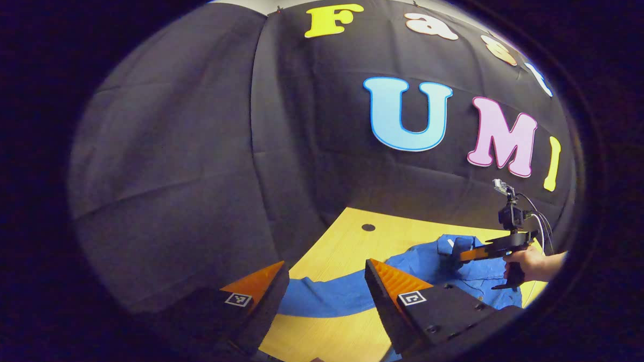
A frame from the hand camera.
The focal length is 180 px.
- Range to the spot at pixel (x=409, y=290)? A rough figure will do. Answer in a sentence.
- The spot at pixel (x=409, y=290) has a depth from the camera of 0.08 m.
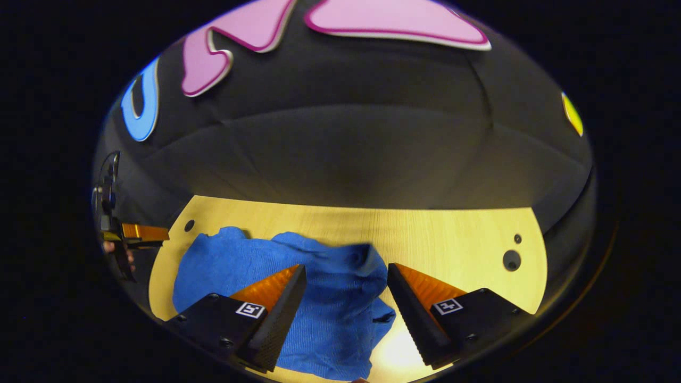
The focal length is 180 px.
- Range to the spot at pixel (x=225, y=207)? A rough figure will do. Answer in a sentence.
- The spot at pixel (x=225, y=207) has a depth from the camera of 0.43 m.
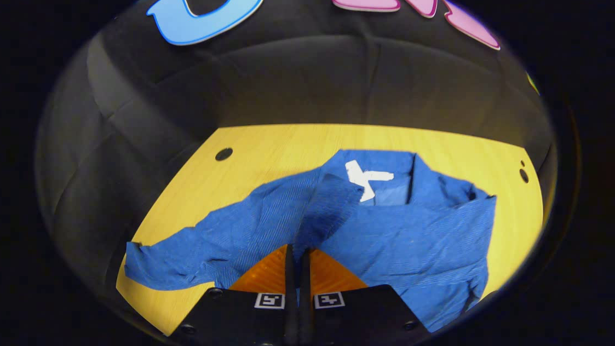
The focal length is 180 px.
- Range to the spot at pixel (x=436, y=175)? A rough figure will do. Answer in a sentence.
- The spot at pixel (x=436, y=175) has a depth from the camera of 0.26 m.
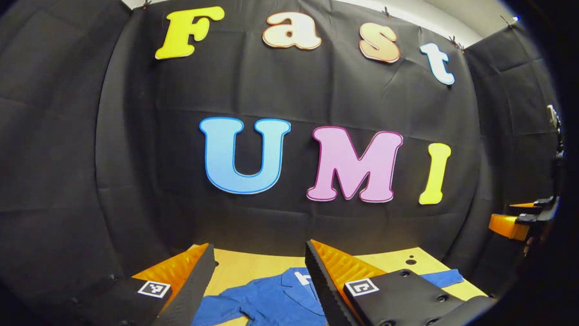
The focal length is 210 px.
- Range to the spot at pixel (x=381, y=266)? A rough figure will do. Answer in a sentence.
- The spot at pixel (x=381, y=266) has a depth from the camera of 0.69 m.
